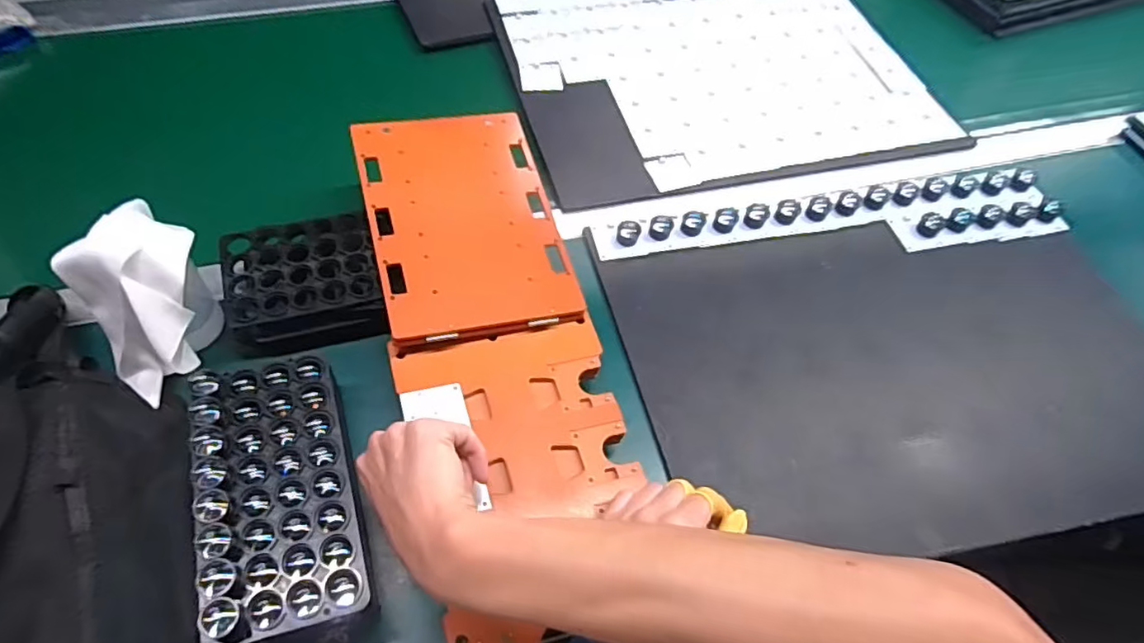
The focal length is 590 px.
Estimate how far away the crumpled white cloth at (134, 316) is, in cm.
45.5
